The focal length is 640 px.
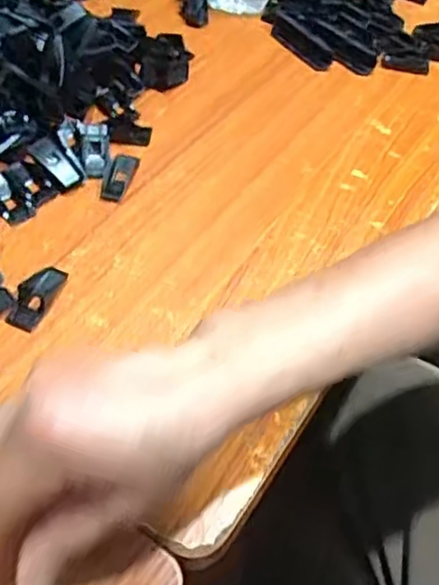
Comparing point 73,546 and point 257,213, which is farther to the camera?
point 257,213

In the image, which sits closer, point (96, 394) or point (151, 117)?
point (96, 394)

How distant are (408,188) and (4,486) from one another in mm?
329

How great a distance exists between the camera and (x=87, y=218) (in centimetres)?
43.8

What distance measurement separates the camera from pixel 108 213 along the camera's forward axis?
440 millimetres

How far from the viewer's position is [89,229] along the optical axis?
0.433 metres

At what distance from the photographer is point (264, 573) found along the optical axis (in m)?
0.764

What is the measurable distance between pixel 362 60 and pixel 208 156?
174 mm

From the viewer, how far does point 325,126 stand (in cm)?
49.2

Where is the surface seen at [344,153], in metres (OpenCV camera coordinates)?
(0.095, -0.107, 0.478)

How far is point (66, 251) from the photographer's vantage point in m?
0.423

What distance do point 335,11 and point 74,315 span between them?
14.93 inches

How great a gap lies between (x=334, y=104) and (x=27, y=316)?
0.287m

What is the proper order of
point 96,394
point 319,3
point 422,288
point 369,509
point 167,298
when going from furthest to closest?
point 369,509, point 319,3, point 167,298, point 422,288, point 96,394

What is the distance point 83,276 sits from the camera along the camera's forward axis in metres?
0.410

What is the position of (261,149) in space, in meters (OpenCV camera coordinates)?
(0.031, -0.109, 0.476)

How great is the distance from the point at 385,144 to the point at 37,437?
1.125 feet

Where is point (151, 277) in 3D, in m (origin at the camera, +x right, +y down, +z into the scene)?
(-0.042, -0.011, 0.412)

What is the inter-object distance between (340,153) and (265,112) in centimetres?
7.1

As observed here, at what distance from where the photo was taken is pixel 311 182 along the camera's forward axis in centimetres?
46.1

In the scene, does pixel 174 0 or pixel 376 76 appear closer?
pixel 376 76

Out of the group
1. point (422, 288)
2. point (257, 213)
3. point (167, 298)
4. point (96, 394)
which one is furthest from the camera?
point (257, 213)

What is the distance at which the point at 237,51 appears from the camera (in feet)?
1.796
